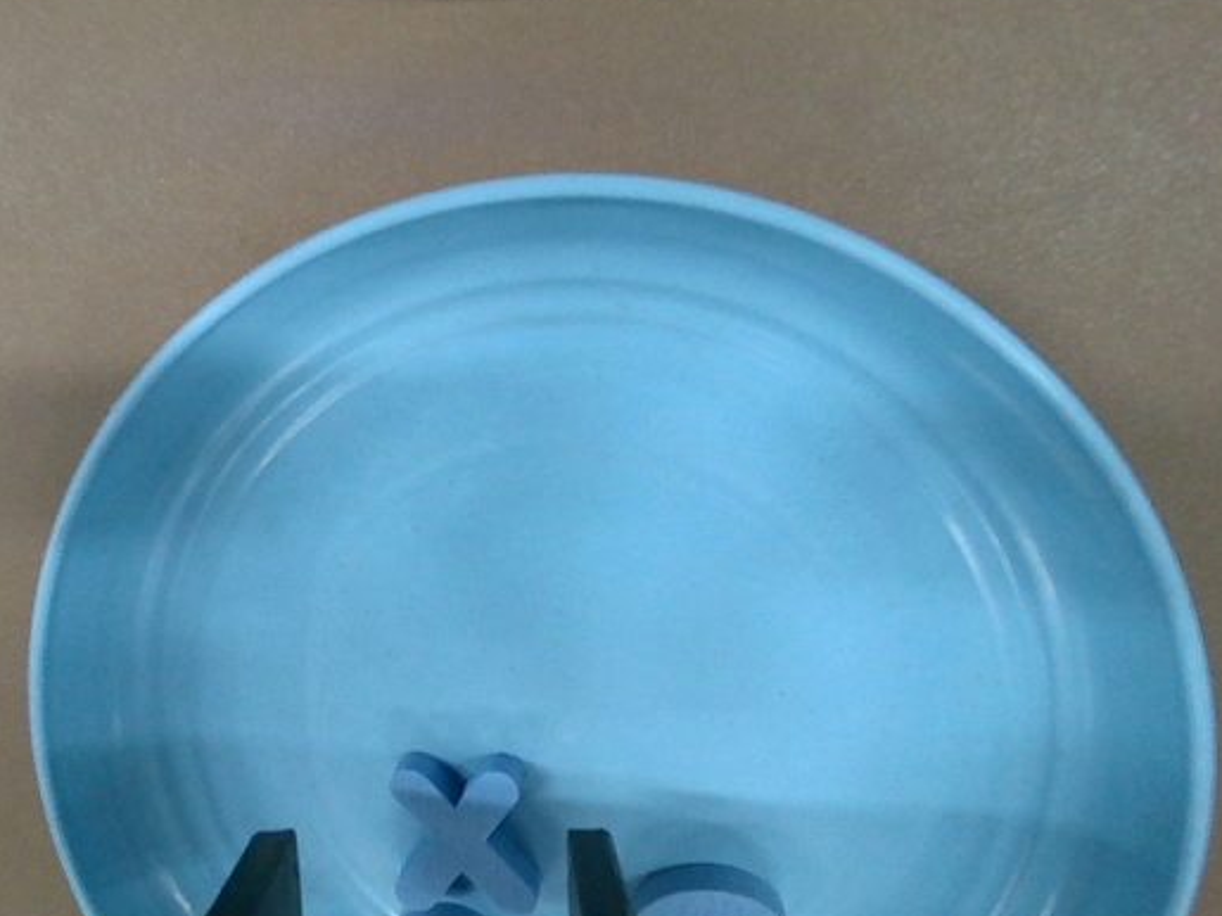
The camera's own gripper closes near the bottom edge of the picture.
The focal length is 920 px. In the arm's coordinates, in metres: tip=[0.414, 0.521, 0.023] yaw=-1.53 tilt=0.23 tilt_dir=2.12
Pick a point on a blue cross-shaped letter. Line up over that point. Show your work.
Blue cross-shaped letter: pixel (463, 812)
Where the gripper would land: (458, 813)
Error right in the picture ≈ 0.002 m
Error up in the picture ≈ 0.000 m
Picture right, in the arm's axes = (cos(yaw), sin(yaw)) = (cos(-1.53), sin(-1.53)) = (0.041, -0.999)
Picture up, in the arm's axes = (-sin(yaw), cos(yaw)) = (0.999, 0.041)
Move = error right * picture right + error up * picture up = 0.002 * (0.041, -0.999) + 0.000 * (0.999, 0.041) = (0.000, -0.002) m
New position = tip + move = (0.414, 0.521) + (0.000, -0.002) = (0.414, 0.519) m
Distance to move = sqrt(0.000^2 + (-0.002)^2) = 0.002 m
Lined up to begin with (within 0.02 m)? 0.002 < 0.02, so yes
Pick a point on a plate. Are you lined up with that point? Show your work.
Plate: pixel (637, 485)
Where the gripper would land: (458, 813)
Error right in the picture ≈ 0.034 m
Error up in the picture ≈ 0.066 m
Picture right, in the arm's axes = (cos(yaw), sin(yaw)) = (cos(-1.53), sin(-1.53)) = (0.041, -0.999)
Picture up, in the arm's axes = (-sin(yaw), cos(yaw)) = (0.999, 0.041)
Move = error right * picture right + error up * picture up = 0.034 * (0.041, -0.999) + 0.066 * (0.999, 0.041) = (0.067, -0.031) m
New position = tip + move = (0.414, 0.521) + (0.067, -0.031) = (0.481, 0.490) m
Distance to move = sqrt(0.067^2 + (-0.031)^2) = 0.074 m
Lined up (within 0.02 m)? 0.074 >= 0.02, so no
